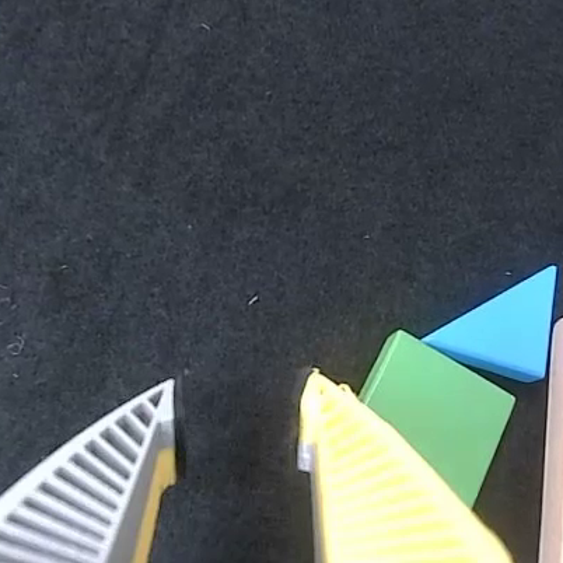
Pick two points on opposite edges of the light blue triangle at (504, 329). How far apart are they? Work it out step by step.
Physical size: about 2.5 cm
Endpoints: (487, 300), (534, 381)
Size in the image = sqrt((534 - 487)^2 + (381 - 300)^2) = 94 px
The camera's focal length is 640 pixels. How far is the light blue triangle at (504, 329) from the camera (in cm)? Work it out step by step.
Distance = focal length * physical size / size in the image = 640 * 2.5 / 94 = 17.0 cm
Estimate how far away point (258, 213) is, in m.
0.182
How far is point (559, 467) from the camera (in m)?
0.163
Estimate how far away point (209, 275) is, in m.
0.174
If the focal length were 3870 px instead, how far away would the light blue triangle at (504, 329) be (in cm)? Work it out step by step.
Distance = focal length * physical size / size in the image = 3870 * 2.5 / 94 = 102.9 cm
